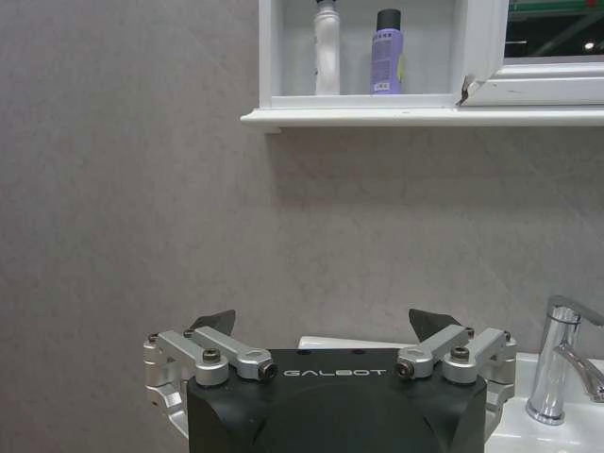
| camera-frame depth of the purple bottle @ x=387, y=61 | 52.0 cm |
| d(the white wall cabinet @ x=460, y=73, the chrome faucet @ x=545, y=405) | 50.2 cm |
